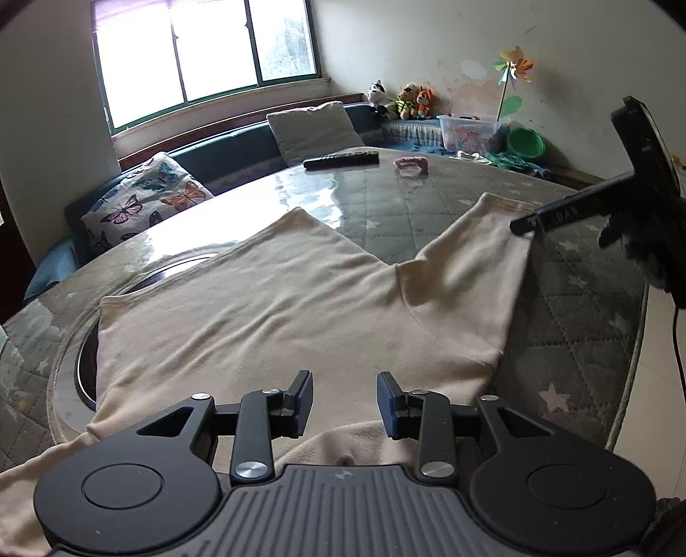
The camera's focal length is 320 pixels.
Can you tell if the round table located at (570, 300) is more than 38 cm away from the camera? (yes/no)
no
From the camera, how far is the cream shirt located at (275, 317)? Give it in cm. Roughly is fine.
25 cm, roughly.
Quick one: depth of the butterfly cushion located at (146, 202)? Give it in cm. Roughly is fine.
The butterfly cushion located at (146, 202) sits about 129 cm away.
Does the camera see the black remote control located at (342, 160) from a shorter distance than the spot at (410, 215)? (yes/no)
no
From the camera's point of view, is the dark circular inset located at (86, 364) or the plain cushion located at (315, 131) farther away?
The farther one is the plain cushion.
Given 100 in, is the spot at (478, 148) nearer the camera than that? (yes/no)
yes
